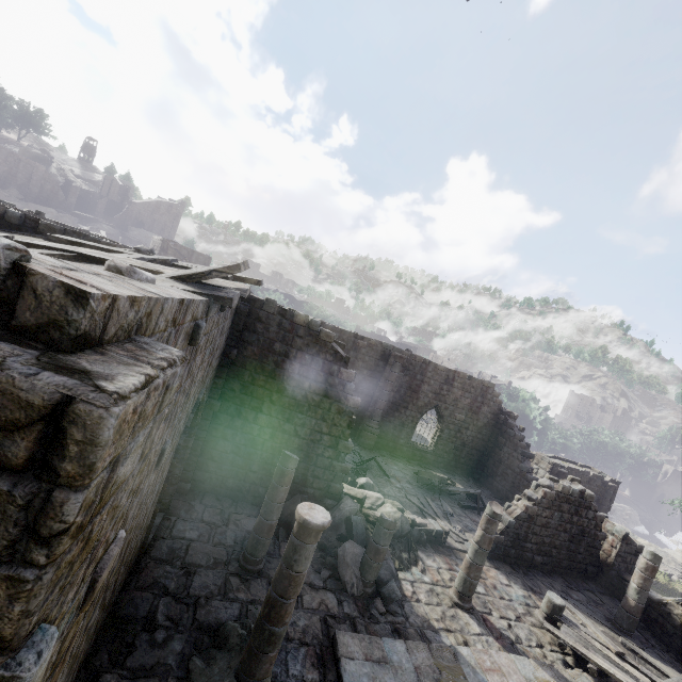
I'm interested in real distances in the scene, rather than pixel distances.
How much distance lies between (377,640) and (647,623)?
13397mm

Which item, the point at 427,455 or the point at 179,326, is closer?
the point at 179,326

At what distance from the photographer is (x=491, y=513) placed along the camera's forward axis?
35.3 ft

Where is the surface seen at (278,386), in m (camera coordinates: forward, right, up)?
(11.80, -2.16, -1.57)

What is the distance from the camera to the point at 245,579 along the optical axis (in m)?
8.91

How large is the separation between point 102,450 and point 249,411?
10672mm

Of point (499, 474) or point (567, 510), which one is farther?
point (499, 474)

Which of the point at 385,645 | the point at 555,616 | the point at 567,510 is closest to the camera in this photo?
the point at 385,645

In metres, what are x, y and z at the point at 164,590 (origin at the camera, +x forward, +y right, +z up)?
(7.87, -4.07, -5.77)

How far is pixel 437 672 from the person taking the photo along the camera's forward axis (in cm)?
791

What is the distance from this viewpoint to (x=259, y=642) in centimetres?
579

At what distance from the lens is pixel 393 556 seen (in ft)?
38.8

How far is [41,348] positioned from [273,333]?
10.1m

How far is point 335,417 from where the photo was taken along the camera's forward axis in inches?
483

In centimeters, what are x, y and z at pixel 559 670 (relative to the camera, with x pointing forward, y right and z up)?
(938, 602, -907)

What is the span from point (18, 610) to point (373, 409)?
21690 mm

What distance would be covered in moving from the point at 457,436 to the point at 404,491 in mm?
8223

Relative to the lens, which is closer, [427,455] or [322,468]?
[322,468]

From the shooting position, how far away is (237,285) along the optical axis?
24.8ft

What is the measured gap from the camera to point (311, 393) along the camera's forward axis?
12.0 meters

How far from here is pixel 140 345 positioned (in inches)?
88.4

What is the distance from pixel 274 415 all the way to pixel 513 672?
30.9ft

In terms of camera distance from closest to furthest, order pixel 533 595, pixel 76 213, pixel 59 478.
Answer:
1. pixel 59 478
2. pixel 533 595
3. pixel 76 213
